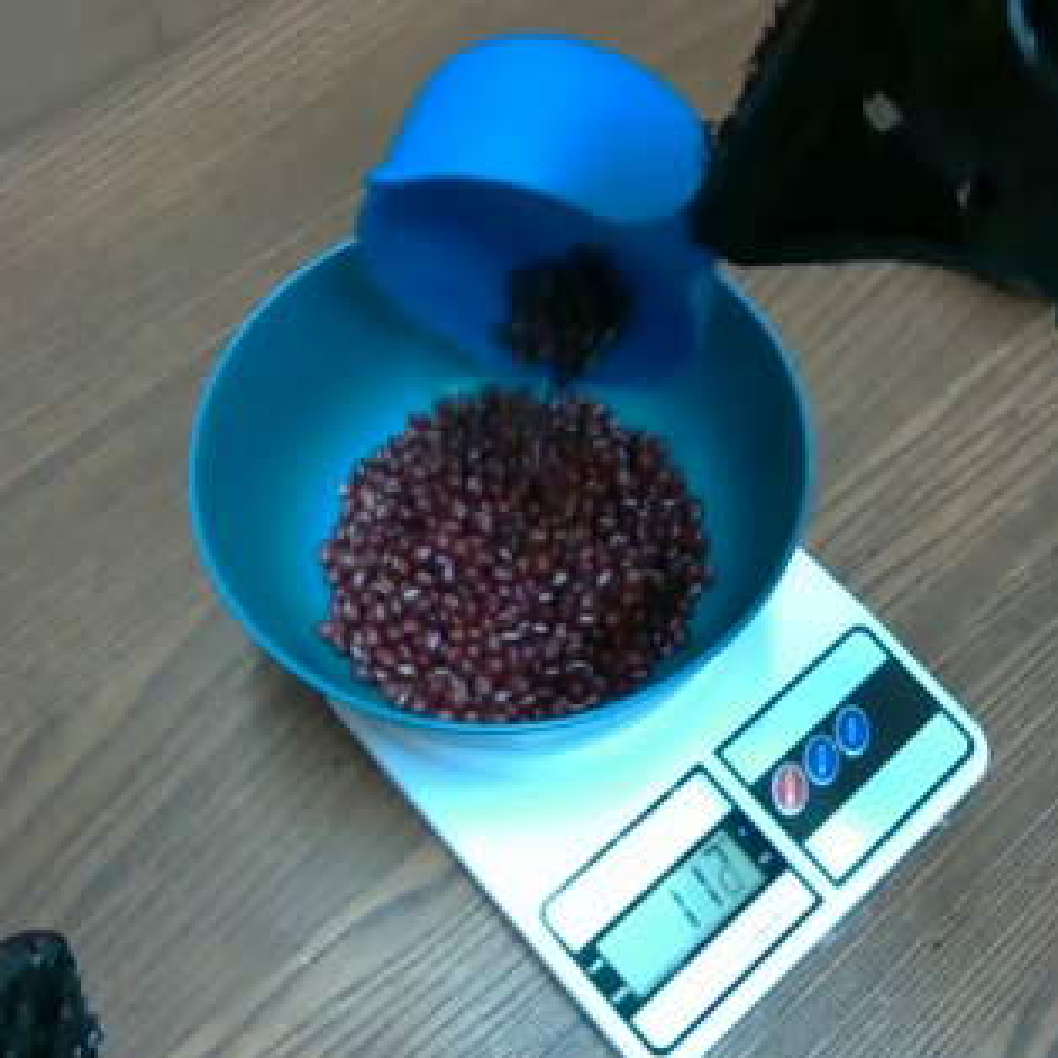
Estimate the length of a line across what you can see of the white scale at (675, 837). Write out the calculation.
Real span: about 15.1 cm
Edge pixels: (499, 904), (854, 598)
Span in pixels = sqrt((854 - 499)^2 + (904 - 598)^2) = 469 px
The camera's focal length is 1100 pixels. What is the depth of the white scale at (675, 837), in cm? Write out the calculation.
Depth = focal length * real span / span in pixels = 1100 * 15.1 / 469 = 35.4 cm
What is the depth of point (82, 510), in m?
0.400
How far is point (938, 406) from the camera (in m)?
0.428
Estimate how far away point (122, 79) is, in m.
0.499
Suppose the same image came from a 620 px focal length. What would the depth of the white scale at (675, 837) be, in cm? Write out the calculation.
Depth = focal length * real span / span in pixels = 620 * 15.1 / 469 = 20.0 cm
